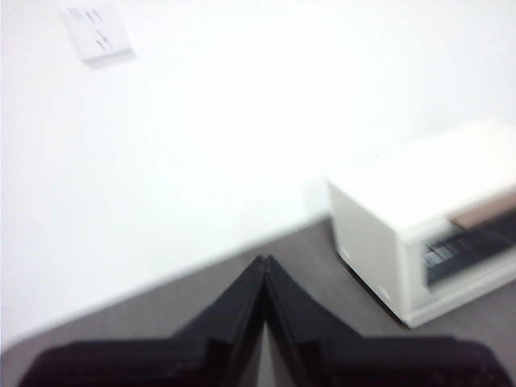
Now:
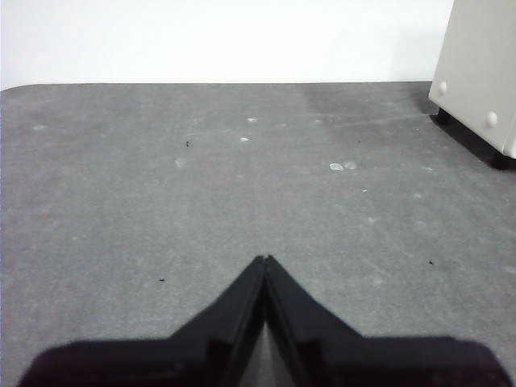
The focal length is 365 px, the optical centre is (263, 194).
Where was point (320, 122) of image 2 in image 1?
hidden
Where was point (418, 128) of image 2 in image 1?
[343, 289]
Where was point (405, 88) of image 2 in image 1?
[324, 233]
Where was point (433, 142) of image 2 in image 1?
[356, 305]
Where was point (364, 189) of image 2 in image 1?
out of view
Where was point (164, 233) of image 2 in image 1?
out of view
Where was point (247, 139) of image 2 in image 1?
hidden
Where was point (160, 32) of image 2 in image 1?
[118, 262]
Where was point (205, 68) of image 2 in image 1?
[163, 271]
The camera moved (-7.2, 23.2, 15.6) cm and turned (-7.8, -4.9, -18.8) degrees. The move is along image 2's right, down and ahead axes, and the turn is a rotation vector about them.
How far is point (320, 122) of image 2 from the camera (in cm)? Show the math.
Match in image 1: hidden, so can't triangulate
Depth by eye ≈ 55.8 cm
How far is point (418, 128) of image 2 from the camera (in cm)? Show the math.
Match in image 1: (343, 289)
Lens distortion: small
Corrected for the turn = (343, 289) rotated by (7.8, 4.9, 18.8) degrees = (346, 265)
Parallax in y = 265 - 128 = 137 px
Pixels from centre = 265 - 194 = 71 px
Depth = (focal length · move down - pixels from centre · move ahead) / parallax = (365 · 23.2 - 71 · 15.6) / 137 = (8468 - 1107.6) / 137 = 7360.4 / 137 = 53.7 cm
